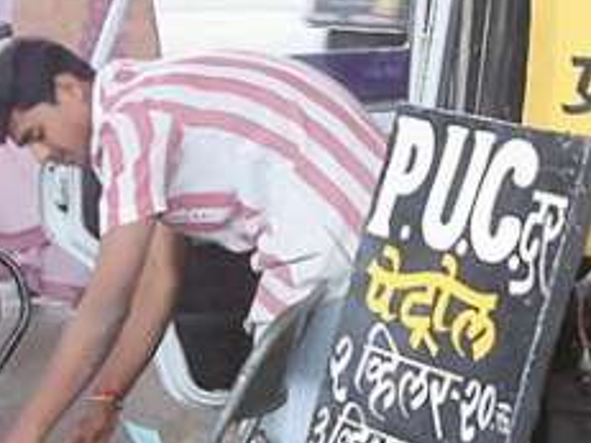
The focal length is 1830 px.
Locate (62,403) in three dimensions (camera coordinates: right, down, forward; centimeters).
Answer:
(-42, 33, 339)

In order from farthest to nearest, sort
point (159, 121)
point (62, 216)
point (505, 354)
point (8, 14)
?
point (8, 14) > point (62, 216) > point (159, 121) > point (505, 354)

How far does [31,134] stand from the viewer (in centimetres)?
368

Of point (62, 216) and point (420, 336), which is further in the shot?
point (62, 216)

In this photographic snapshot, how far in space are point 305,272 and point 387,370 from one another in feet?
1.82

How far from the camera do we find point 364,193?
3.54 metres

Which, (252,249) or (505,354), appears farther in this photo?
(252,249)

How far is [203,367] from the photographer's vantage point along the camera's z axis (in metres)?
4.55

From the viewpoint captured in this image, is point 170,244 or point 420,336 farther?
point 170,244

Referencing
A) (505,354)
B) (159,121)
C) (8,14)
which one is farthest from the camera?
(8,14)

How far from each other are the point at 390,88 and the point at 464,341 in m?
2.87

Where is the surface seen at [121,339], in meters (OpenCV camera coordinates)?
(-0.33, 0.23, 3.57)

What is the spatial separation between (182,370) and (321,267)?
0.72 m

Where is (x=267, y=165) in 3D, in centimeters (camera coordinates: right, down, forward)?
(-5, -11, 353)

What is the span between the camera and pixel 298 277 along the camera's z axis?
350 centimetres

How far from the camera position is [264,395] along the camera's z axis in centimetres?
329

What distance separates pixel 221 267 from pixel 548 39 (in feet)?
6.04

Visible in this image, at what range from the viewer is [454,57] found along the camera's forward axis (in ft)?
11.3

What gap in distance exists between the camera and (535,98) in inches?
116

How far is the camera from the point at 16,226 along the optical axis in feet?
22.5

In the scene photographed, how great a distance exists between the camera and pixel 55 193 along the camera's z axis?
479cm

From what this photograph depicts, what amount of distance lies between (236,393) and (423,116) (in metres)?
0.57

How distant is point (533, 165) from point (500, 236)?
0.12m
